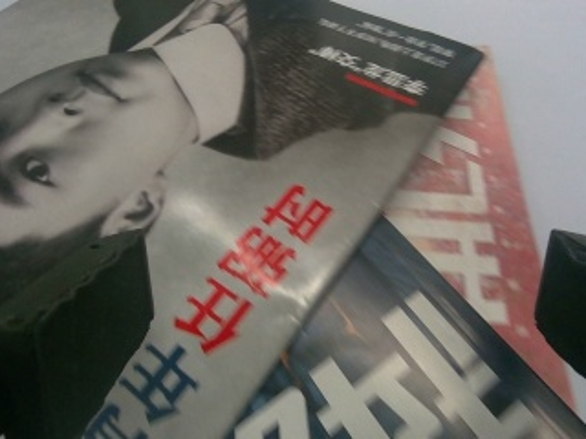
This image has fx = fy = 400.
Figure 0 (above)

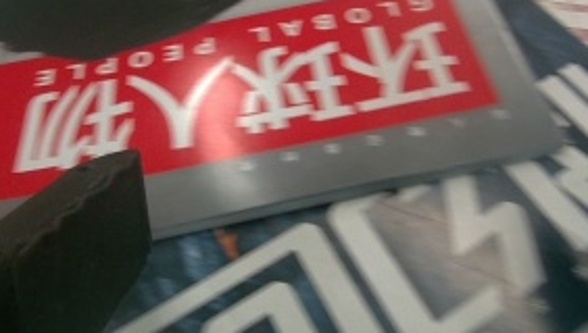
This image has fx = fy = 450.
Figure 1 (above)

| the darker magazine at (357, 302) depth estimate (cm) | 10.2 |
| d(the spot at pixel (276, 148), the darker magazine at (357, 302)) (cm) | 4.4 |
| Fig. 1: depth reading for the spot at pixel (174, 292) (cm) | 10.9 |
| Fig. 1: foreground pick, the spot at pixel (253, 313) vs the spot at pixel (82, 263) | spot at pixel (82, 263) |
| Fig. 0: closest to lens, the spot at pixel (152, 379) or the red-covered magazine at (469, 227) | spot at pixel (152, 379) |
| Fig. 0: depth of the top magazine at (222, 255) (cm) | 12.3 |
